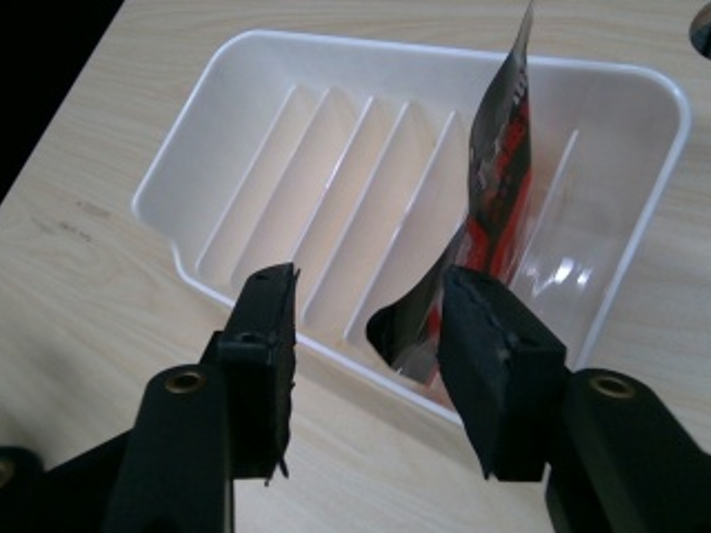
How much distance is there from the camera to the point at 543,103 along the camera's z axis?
21.1 cm

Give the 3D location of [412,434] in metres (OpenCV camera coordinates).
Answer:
(0.029, 0.087, 0.254)

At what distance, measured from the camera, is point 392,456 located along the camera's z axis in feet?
0.83

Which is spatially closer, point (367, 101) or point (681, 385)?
point (681, 385)

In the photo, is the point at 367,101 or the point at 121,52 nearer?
the point at 367,101

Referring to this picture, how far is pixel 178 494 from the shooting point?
0.05 metres

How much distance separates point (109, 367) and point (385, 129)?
26.1 cm

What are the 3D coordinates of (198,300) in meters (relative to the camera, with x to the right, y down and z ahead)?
(-0.111, 0.024, 0.335)

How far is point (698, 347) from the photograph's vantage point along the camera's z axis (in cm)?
22.3

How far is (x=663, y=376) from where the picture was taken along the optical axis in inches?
8.81

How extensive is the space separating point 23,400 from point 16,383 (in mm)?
20

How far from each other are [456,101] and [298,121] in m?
0.10

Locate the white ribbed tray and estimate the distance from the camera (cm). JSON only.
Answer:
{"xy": [185, 167], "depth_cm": 27.3}

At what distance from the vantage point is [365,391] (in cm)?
27.0

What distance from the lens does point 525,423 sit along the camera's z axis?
2.85 inches

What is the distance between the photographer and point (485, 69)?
20.9 centimetres

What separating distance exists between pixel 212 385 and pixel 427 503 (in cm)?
20.9

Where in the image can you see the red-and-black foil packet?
(496, 189)

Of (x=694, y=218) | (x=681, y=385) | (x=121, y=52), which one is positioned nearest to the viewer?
(x=681, y=385)
